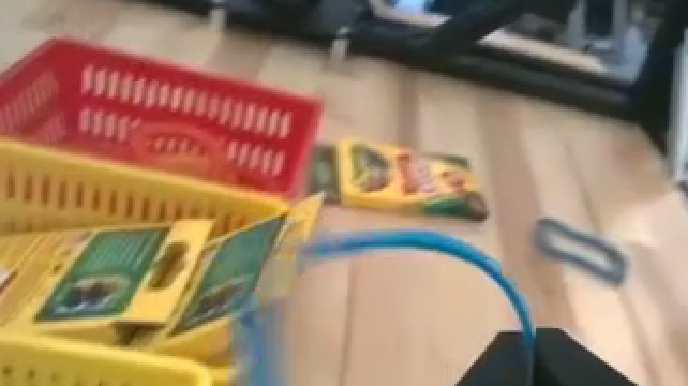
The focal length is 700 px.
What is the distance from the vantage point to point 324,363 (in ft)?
1.07

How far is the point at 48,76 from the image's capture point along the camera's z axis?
1.357 feet

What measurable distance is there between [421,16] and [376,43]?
0.377ft

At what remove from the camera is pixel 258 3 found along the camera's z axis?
0.65 meters

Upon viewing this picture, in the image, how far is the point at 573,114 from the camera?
0.66 metres

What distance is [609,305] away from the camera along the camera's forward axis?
403 mm

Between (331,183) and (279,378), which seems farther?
(331,183)

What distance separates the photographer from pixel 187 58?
0.58m

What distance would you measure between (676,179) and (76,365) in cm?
51.8

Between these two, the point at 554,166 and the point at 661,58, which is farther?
the point at 661,58

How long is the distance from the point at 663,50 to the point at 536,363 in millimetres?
636

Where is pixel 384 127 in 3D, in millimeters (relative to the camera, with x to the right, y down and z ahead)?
(33, -51, 552)

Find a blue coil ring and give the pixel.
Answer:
[423,251]

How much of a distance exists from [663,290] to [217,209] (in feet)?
0.94

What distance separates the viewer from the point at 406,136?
0.54 m

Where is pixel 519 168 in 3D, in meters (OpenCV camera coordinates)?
(0.139, -0.020, 0.537)

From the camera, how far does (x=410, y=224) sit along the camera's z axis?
439mm

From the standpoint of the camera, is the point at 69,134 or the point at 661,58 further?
the point at 661,58
